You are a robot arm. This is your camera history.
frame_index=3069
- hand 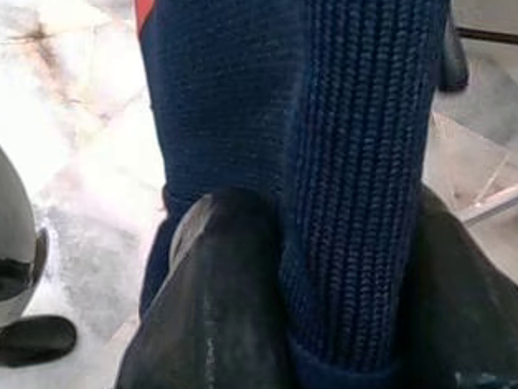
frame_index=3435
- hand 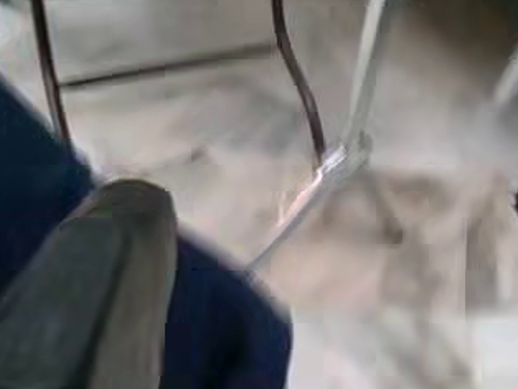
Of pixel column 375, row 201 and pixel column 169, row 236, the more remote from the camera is pixel column 375, row 201.
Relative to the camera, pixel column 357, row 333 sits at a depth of 1007 millimetres.
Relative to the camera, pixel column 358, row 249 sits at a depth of 1108 millimetres.
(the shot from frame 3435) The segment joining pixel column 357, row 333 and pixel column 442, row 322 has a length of 151 millimetres.
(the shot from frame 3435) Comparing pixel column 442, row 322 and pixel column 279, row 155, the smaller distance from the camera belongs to pixel column 442, row 322.
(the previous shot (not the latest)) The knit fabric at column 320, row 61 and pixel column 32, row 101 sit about 1098 millimetres from each other.
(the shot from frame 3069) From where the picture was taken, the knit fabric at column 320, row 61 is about 62 millimetres away.
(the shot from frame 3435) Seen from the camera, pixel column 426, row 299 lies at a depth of 1069 millimetres.
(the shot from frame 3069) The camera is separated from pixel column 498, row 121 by 1199 millimetres.
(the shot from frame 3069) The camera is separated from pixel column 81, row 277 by 957 millimetres.
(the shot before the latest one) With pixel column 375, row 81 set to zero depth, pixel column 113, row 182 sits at 977 millimetres.
